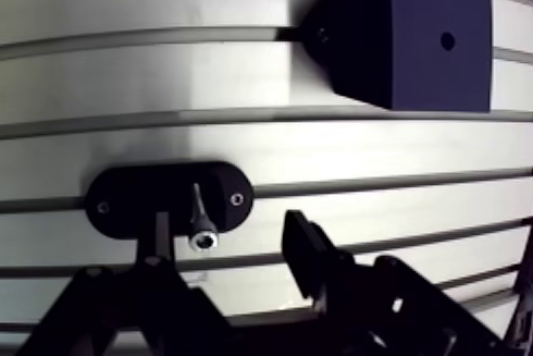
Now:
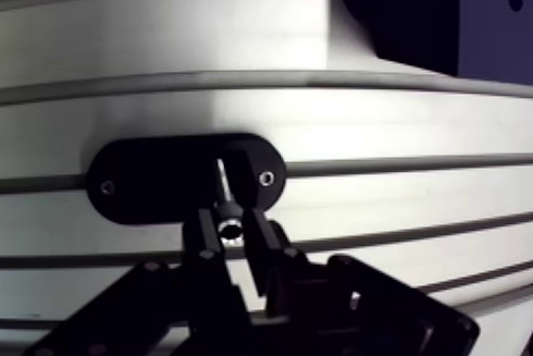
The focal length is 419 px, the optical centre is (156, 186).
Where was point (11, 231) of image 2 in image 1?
[19, 245]
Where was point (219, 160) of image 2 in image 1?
[195, 184]
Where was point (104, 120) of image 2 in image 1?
[100, 151]
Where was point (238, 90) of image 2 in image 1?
[213, 126]
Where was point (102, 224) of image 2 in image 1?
[100, 239]
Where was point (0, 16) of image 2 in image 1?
[11, 62]
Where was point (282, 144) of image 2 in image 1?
[250, 170]
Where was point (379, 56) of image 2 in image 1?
[336, 92]
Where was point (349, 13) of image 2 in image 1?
[309, 56]
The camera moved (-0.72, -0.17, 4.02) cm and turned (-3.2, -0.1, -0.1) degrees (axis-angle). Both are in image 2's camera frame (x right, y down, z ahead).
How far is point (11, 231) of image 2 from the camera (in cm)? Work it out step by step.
In image 1: (19, 245)
Lens distortion: too large to triangulate
Depth by eye ≈ 23.4 cm
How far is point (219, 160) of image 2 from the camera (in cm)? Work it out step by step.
In image 1: (195, 184)
Lens distortion: small
Without the rotation = (195, 184) rotated by (3.2, 0.1, 0.1) degrees = (196, 161)
Shift in x = 196 - 219 = -23 px
Pixels from centre = 196 - 156 = 40 px
Depth = (focal length · move right - pixels from centre · move ahead) / shift = (419 · (-0.72) - 40 · 4.02) / (-23) = (-301.68 - 160.8) / (-23) = -462.48 / (-23) = 20.1 cm
